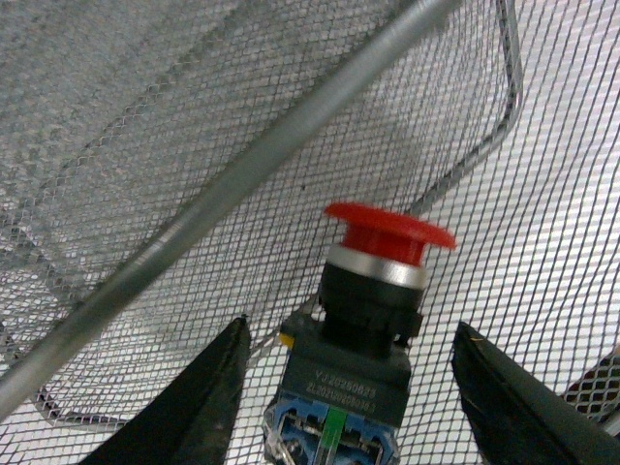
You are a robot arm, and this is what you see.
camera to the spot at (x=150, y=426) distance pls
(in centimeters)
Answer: 6.4 cm.
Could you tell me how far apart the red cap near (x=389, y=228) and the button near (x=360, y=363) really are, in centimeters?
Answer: 3.5 cm
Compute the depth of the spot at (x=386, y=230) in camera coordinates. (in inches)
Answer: 3.8 in.
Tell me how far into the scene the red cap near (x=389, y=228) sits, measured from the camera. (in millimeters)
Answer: It's 96 mm away.
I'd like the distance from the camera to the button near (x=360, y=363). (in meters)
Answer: Around 0.098 m.
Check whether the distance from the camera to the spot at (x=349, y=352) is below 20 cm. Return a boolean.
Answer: True
